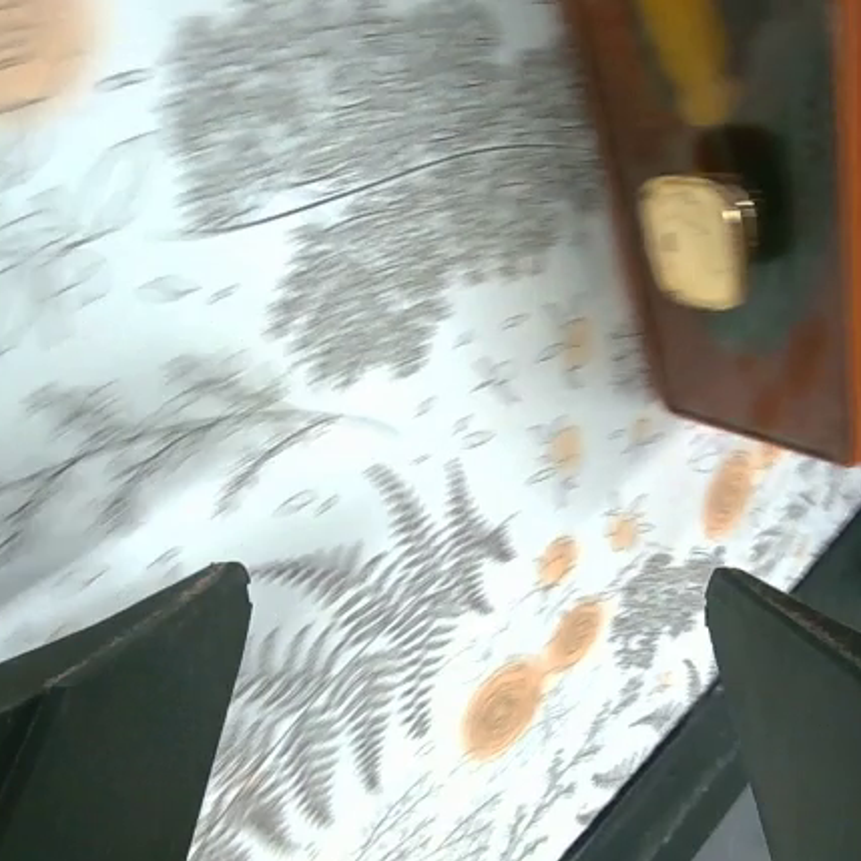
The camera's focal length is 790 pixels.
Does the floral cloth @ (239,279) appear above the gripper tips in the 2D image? Yes.
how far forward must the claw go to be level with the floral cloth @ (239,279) 5.7cm.
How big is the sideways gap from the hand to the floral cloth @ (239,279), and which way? Left: 5.0cm.
